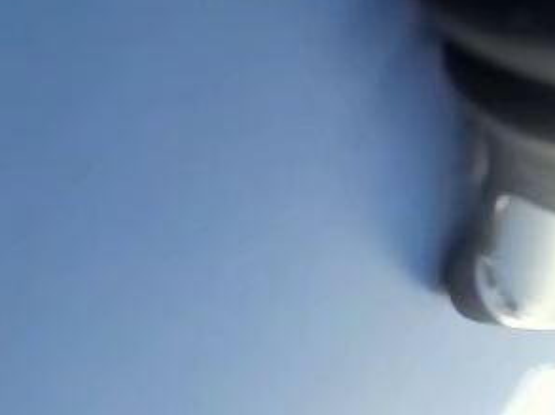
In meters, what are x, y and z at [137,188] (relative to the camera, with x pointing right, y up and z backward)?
(-0.017, 0.002, -0.072)

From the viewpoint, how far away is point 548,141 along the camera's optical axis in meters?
0.077

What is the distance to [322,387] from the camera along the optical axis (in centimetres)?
9.9

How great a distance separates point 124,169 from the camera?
7.0cm

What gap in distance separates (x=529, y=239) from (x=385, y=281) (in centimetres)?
2.1

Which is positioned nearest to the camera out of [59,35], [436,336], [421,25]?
[59,35]

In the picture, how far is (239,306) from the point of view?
85 millimetres

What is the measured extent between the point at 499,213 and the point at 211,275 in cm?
4.2

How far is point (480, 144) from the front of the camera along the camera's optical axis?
98 mm

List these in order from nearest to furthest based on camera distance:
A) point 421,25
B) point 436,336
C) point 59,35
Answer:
point 59,35 < point 421,25 < point 436,336

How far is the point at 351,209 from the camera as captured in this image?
0.090 meters

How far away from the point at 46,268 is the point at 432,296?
0.065 meters

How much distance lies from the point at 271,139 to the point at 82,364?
0.128 feet

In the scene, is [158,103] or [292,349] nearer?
[158,103]

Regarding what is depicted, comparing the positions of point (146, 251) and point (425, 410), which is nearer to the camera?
point (146, 251)

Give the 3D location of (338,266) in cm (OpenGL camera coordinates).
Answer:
(0.9, -0.9, -9.2)

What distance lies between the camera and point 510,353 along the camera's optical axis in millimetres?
123

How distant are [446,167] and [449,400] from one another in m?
0.048

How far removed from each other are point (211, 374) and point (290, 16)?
0.051 meters

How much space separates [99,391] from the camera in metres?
0.078

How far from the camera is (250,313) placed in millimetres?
86

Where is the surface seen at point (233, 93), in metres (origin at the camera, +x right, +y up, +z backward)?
(-0.006, 0.014, -0.074)

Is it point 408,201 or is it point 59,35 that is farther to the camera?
point 408,201
